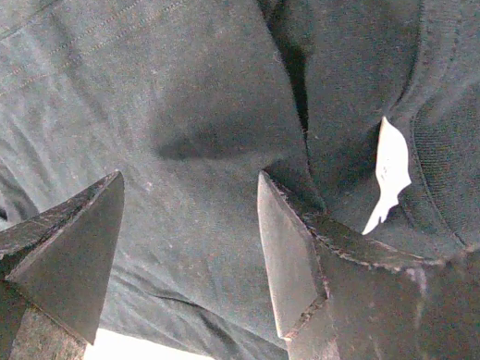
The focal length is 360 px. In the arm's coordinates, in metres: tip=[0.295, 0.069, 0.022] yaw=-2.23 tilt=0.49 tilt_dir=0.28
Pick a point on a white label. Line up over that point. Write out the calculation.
White label: at (393, 151)
Going straight down, the gripper lands at: (193, 176)
Gap right in the image ≈ 0.070 m
Gap up in the image ≈ 0.027 m
Image right, in the arm's axes = (cos(yaw), sin(yaw)) = (cos(-2.23), sin(-2.23)) = (-0.612, -0.790)
Image up, in the arm's axes = (-sin(yaw), cos(yaw)) = (0.790, -0.612)
Move = gap right * image right + gap up * image up = 0.070 * (-0.612, -0.790) + 0.027 * (0.790, -0.612) = (-0.022, -0.072) m
Target = tip + move = (0.295, 0.069) + (-0.022, -0.072) = (0.273, -0.003) m
Length of the move = sqrt((-0.022)^2 + (-0.072)^2) = 0.075 m
Lined up before moving (within 0.02 m)? 0.075 >= 0.02, so no
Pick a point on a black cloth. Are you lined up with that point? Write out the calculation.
Black cloth: at (190, 55)
Going straight down, the gripper lands at: (193, 176)
Gap right in the image ≈ 0.000 m
Gap up in the image ≈ 0.053 m
Image right, in the arm's axes = (cos(yaw), sin(yaw)) = (cos(-2.23), sin(-2.23)) = (-0.612, -0.790)
Image up, in the arm's axes = (-sin(yaw), cos(yaw)) = (0.790, -0.612)
Move = gap right * image right + gap up * image up = 0.000 * (-0.612, -0.790) + 0.053 * (0.790, -0.612) = (0.042, -0.032) m
Target = tip + move = (0.295, 0.069) + (0.042, -0.032) = (0.337, 0.037) m
Length of the move = sqrt(0.042^2 + (-0.032)^2) = 0.053 m
Lined up (within 0.02 m)? 0.053 >= 0.02, so no
